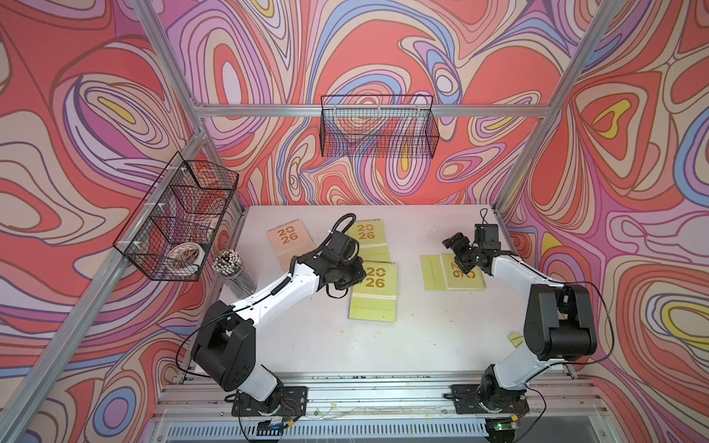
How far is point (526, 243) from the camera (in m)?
1.078
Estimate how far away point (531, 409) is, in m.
0.736
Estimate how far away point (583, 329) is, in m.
0.471
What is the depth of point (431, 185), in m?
1.183
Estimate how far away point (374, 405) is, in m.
0.747
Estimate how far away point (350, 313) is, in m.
0.897
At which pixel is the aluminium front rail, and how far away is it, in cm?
(342, 408), 74.2 cm
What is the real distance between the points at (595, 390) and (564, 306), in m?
0.481
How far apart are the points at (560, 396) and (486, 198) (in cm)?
78.9
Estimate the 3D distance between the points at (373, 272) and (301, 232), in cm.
35.6
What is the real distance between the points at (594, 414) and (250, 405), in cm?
93.3
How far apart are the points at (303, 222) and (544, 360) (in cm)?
92.8
